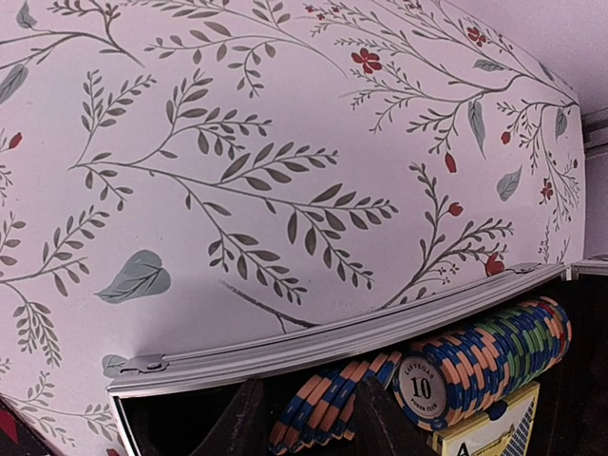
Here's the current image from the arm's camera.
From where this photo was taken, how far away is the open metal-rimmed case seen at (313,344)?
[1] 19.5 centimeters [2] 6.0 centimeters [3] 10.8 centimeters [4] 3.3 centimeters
3
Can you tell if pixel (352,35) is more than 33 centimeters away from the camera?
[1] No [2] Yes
1
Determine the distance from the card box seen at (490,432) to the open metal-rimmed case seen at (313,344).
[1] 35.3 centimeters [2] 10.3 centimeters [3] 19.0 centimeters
2
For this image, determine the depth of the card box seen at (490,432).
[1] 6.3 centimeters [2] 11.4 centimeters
2
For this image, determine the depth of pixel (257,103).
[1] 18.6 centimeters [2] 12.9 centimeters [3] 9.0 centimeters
2
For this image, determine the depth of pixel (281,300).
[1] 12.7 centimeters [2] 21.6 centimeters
1
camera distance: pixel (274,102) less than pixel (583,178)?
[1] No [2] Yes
2
